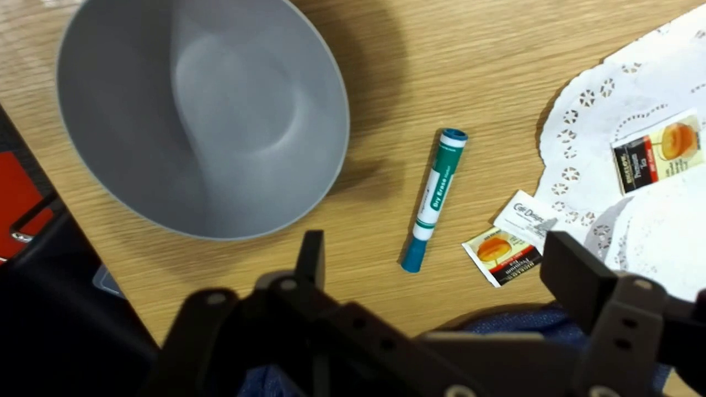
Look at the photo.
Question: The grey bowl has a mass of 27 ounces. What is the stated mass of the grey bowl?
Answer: 27 ounces

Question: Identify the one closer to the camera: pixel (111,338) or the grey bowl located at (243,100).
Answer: The grey bowl located at (243,100).

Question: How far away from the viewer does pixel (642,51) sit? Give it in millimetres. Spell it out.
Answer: Two hundred ninety-one millimetres.

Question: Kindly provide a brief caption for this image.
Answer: Tabletop items seen from above a gripper

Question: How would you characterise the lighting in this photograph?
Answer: The lighting is fairly bright and casts visible shadows on the wooden surface.

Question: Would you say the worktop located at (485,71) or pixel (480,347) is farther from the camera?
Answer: The worktop located at (485,71).

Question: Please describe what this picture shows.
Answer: A wooden surface holds a grey bowl, a dry-erase marker, small printed packets and a white lacy doily, with dark gripper parts visible along the lower edge.

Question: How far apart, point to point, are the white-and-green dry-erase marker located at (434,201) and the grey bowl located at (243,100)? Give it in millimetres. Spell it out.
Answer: One hundred sixty-seven millimetres.

